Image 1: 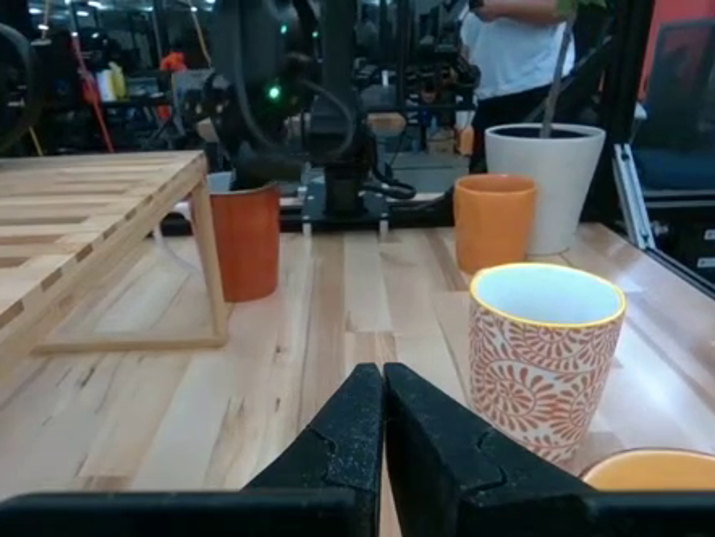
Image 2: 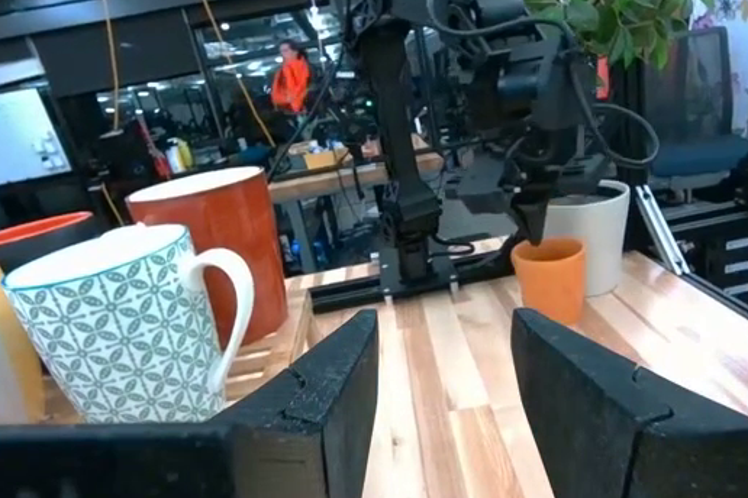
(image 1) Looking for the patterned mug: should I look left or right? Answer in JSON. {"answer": "right"}
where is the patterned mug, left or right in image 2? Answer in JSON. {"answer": "left"}
